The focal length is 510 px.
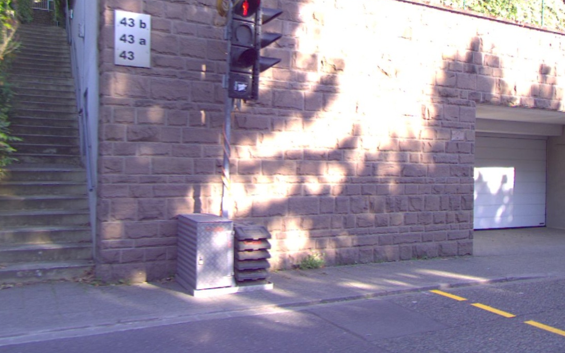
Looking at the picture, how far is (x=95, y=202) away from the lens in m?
5.87

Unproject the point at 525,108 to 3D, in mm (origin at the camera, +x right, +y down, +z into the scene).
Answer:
(4817, -1300, 10056)

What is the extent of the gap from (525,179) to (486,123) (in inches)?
89.1

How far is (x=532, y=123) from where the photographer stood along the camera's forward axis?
1215 centimetres

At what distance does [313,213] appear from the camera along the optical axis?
7.11 metres

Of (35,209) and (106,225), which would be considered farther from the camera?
(35,209)

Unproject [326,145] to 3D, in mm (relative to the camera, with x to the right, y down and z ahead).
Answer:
(621, -423, 7220)

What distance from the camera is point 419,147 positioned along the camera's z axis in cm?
798

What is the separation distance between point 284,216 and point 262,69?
6.23 feet

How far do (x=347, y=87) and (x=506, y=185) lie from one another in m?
7.04

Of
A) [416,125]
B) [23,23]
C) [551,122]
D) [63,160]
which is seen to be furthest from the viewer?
[23,23]

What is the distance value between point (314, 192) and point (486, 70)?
3905 mm

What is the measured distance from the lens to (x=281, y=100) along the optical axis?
682 centimetres

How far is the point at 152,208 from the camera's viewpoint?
6.09 m

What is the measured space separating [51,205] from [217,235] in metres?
2.72

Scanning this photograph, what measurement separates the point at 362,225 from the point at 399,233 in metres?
0.73

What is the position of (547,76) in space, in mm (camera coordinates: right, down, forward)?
(4858, -1779, 9314)

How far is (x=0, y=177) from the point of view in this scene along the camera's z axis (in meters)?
7.10

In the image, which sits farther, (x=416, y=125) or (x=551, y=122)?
(x=551, y=122)

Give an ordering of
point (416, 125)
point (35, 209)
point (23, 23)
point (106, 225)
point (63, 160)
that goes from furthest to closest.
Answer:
point (23, 23)
point (63, 160)
point (416, 125)
point (35, 209)
point (106, 225)

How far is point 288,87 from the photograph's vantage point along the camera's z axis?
6.87 meters

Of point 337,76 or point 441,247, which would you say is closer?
point 337,76

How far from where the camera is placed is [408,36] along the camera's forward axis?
310 inches
